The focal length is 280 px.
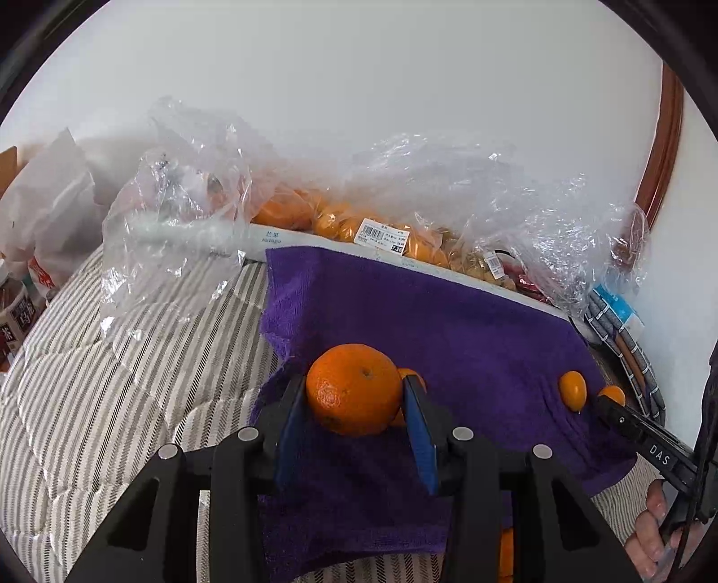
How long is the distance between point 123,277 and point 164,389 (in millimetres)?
83

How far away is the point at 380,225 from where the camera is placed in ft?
1.02

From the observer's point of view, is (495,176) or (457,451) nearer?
(457,451)

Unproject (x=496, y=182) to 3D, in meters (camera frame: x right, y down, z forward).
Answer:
(0.204, -0.185, 0.328)

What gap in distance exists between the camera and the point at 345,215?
31.5 cm

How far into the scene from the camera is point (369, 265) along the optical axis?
229 mm

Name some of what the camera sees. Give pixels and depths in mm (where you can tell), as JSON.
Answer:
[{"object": "dimpled orange", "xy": [355, 389], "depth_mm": 101}, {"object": "purple towel", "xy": [471, 323], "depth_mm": 254}, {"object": "striped quilt", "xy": [112, 359]}]

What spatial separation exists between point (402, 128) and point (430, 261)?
0.608 feet

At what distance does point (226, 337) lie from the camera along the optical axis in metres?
0.18

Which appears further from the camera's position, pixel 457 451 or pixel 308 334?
pixel 308 334

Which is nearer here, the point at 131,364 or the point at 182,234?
the point at 131,364

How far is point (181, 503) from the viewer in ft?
0.16

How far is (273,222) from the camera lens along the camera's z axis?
10.44 inches

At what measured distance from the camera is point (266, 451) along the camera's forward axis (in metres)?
0.07

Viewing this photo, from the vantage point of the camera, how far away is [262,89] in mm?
257

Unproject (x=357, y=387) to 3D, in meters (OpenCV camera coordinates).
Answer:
(0.001, 0.029, 0.102)

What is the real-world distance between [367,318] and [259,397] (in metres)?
0.12

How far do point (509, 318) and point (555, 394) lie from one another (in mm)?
97
